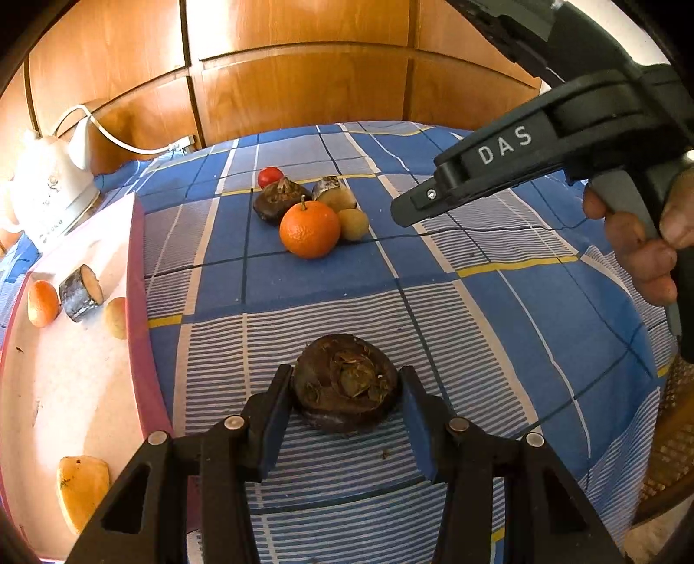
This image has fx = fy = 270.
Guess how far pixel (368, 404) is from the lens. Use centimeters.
Approx. 9.4 centimeters.
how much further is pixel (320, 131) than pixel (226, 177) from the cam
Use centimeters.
Approx. 8.7 centimeters.
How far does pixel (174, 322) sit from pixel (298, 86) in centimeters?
Approx. 43.3 centimeters.
